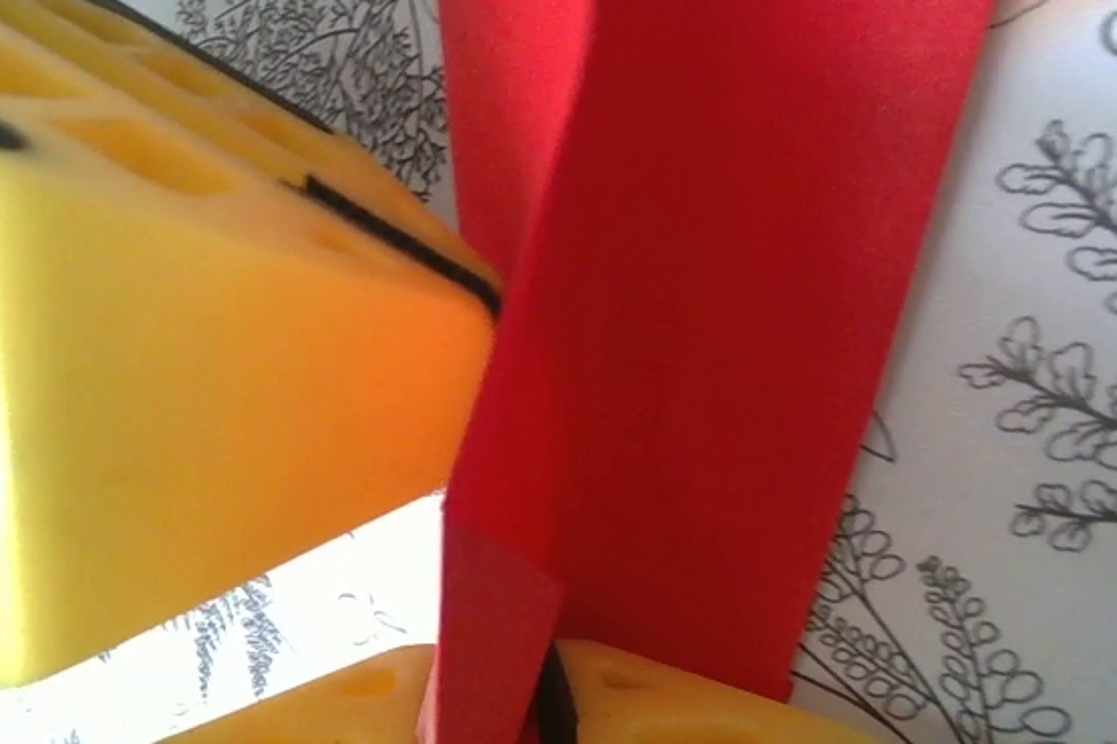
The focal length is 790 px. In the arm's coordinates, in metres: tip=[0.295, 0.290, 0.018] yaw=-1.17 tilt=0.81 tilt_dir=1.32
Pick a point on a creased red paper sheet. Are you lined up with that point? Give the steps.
Creased red paper sheet: at (709, 91)
Going straight down, the gripper lands at: (538, 658)
Error right in the picture ≈ 0.028 m
Error up in the picture ≈ 0.062 m
Picture right, in the arm's axes = (cos(yaw), sin(yaw)) = (cos(-1.17), sin(-1.17)) = (0.390, -0.921)
Picture up, in the arm's axes = (-sin(yaw), cos(yaw)) = (0.921, 0.390)
Move = error right · picture right + error up · picture up = 0.028 · (0.390, -0.921) + 0.062 · (0.921, 0.390) = (0.068, -0.002) m
Target = tip + move = (0.295, 0.290) + (0.068, -0.002) = (0.363, 0.288) m
Distance to move = √(0.068² + (-0.002)²) = 0.068 m
Lined up (within 0.02 m)? 0.068 ≥ 0.02, so no
